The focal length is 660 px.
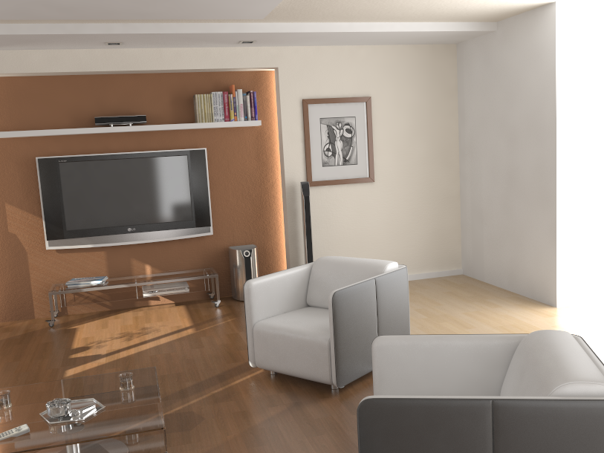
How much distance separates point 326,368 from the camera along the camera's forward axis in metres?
4.03

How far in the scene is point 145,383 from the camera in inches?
142

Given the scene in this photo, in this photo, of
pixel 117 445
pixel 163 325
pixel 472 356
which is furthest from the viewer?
pixel 163 325

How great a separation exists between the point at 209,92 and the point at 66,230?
195 cm

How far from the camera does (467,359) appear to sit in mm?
2907

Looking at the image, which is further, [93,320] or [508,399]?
[93,320]

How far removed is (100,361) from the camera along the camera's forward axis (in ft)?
16.4

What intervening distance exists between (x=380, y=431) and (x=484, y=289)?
15.0 ft

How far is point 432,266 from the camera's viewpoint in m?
7.25

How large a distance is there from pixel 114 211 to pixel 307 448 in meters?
3.85

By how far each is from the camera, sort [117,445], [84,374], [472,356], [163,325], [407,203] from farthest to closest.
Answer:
[407,203]
[163,325]
[84,374]
[117,445]
[472,356]

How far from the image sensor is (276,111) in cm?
687

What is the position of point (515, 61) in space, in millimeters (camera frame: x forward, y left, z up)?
(6014, -1960, 1513)

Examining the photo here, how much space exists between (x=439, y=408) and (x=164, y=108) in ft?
16.5

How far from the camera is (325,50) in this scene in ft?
21.9

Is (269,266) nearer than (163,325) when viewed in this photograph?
No

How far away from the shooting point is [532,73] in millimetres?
5792

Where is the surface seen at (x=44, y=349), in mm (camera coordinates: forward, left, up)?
(5409, 2096, -1004)

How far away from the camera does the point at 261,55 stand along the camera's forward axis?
257 inches

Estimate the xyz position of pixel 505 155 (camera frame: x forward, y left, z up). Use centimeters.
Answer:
(631, -196, 68)

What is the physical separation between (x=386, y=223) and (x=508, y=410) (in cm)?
490

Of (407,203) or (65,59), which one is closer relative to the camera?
(65,59)

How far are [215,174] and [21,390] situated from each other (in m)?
3.53
